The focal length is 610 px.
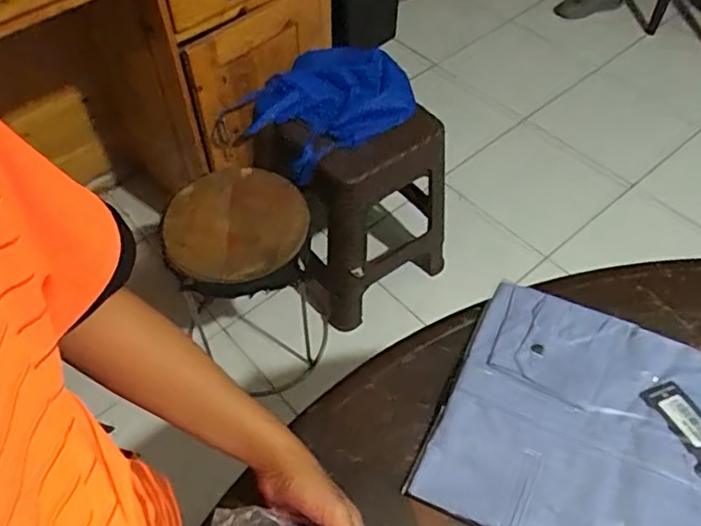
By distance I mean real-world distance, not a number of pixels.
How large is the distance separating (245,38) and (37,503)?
1.069 m

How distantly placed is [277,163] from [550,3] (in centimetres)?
155.2

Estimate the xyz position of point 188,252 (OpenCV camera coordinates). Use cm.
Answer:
(-31.2, -1.9, 115.2)

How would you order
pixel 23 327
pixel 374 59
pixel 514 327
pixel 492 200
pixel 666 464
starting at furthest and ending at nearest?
pixel 492 200 → pixel 374 59 → pixel 514 327 → pixel 666 464 → pixel 23 327

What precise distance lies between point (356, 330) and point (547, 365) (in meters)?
0.889

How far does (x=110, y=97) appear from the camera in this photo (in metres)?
1.558

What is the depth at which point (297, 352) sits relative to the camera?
1.465 metres

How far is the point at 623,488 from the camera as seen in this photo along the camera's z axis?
1.892 feet

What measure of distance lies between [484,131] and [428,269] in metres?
0.616

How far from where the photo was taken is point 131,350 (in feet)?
1.592

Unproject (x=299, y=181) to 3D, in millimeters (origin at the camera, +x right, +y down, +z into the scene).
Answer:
(-106, -167, 1243)

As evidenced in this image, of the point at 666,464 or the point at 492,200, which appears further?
the point at 492,200

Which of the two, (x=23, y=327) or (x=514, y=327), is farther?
(x=514, y=327)

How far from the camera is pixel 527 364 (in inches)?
25.70

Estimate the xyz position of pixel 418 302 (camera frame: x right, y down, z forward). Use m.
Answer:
(0.174, 0.102, 1.575)

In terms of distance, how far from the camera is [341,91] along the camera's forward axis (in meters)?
1.252

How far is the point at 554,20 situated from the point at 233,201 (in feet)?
5.282

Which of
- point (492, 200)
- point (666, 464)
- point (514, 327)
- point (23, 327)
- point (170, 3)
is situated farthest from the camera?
point (492, 200)

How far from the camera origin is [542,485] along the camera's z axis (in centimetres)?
57.9

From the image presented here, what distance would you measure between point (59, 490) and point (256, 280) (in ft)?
2.652

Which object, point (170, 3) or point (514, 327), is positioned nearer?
point (514, 327)

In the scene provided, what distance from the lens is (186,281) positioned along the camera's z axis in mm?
1098

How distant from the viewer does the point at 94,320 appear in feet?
1.548
